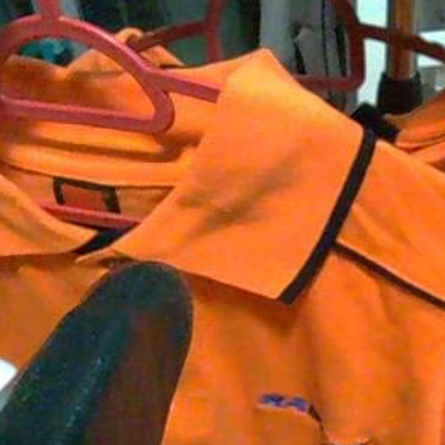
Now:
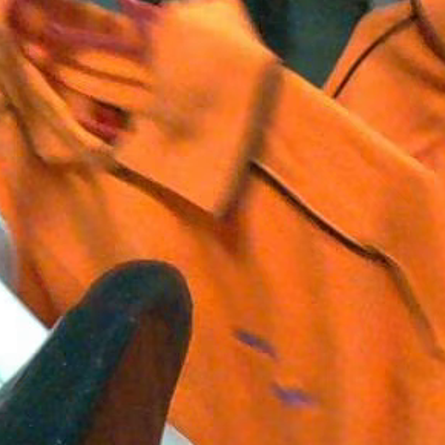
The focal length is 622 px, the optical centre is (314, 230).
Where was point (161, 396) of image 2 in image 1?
on the gripper
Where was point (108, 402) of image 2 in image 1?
on the gripper
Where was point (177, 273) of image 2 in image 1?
on the gripper
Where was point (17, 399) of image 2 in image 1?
on the gripper
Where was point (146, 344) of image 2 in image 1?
on the gripper
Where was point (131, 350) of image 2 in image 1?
on the gripper
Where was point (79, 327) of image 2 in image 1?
on the gripper
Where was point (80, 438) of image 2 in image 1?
on the gripper
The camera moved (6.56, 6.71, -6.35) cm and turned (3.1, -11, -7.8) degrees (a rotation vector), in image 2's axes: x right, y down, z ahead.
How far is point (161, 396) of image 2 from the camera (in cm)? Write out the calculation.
Same point in image 1: it moves with the camera, so can't triangulate
Depth by eye ≈ 8.9 cm
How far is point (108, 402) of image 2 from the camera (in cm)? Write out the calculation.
Same point in image 1: it moves with the camera, so can't triangulate
Depth by eye ≈ 6.7 cm
